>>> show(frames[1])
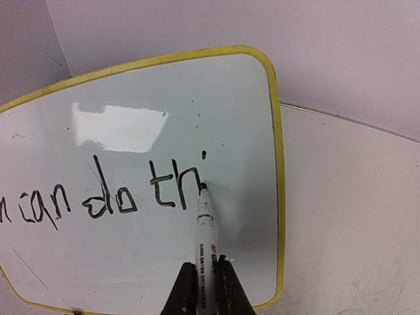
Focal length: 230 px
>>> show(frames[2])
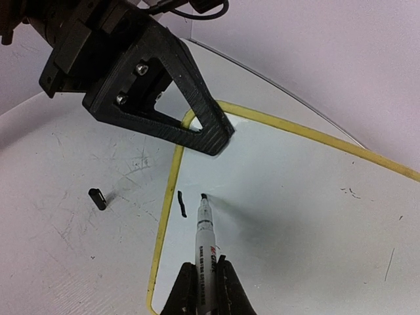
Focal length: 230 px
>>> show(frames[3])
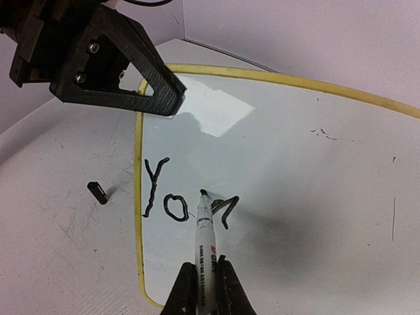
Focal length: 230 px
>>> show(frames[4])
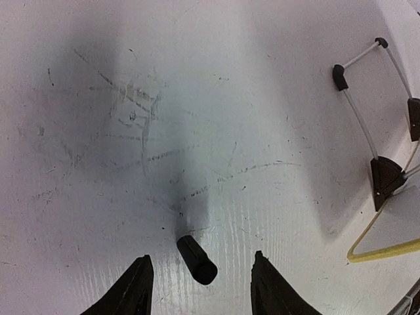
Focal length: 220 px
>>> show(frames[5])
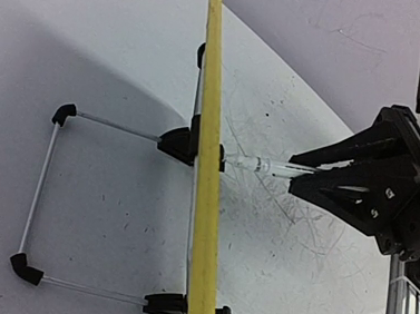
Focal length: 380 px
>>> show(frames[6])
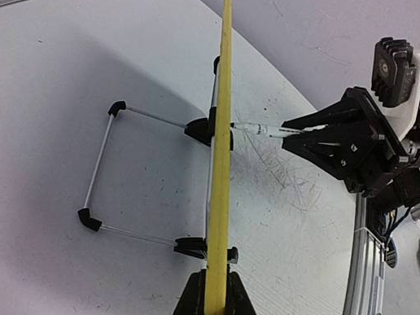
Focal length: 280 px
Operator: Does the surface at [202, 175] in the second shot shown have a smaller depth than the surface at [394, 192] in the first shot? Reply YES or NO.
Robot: YES.
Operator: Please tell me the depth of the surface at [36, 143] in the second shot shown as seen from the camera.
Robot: 33.5 cm.
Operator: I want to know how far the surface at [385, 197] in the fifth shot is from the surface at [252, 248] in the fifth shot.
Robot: 17.4 cm.
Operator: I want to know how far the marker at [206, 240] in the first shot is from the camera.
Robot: 9.7 cm.
